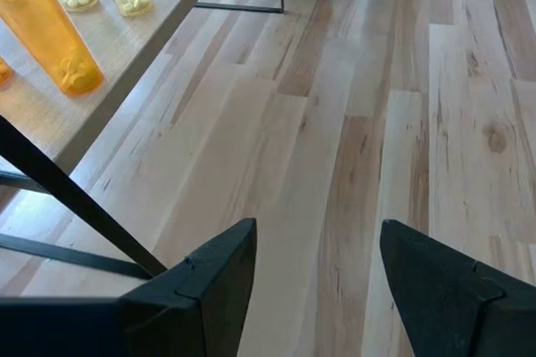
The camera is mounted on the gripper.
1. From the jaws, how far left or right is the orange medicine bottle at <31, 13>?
127mm left
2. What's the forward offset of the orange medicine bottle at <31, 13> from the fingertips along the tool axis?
63mm
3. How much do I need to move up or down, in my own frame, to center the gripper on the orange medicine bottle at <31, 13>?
75mm up
